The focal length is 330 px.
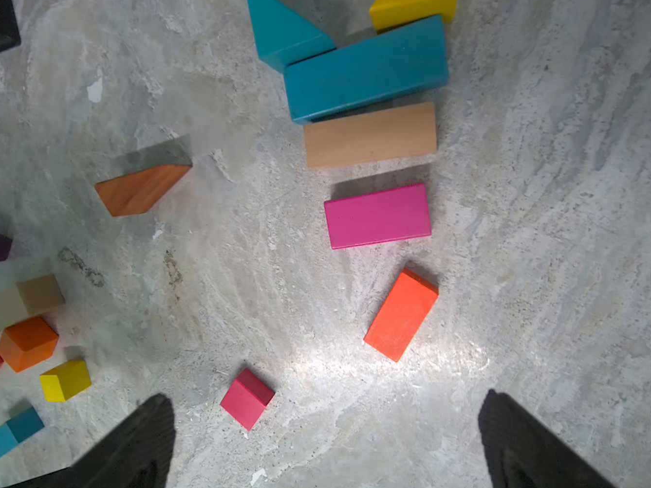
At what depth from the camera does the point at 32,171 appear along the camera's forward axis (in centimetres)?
27.7

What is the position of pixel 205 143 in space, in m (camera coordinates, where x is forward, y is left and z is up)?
(0.230, 0.084, 0.065)

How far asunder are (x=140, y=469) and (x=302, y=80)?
0.592 ft

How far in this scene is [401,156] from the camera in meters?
0.19

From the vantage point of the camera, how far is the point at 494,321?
19.5 cm

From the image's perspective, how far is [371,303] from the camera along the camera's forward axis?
0.21 meters

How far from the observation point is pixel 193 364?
25.8 centimetres

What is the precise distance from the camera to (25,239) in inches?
11.42

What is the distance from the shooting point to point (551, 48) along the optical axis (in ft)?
0.56

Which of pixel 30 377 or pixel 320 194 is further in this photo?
pixel 30 377

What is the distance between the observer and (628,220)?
17.2cm

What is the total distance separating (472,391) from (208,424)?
0.20 m

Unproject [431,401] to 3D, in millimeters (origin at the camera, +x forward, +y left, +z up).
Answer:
(211, -68, -95)

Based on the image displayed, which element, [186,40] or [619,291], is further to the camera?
[186,40]

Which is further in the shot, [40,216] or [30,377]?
[30,377]

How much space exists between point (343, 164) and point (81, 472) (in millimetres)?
168

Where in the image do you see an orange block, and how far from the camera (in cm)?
[399, 315], 20.0 cm

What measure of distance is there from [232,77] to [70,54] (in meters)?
0.14

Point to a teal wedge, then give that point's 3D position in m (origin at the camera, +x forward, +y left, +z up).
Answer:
(282, 29), at (0.180, 0.024, 0.108)
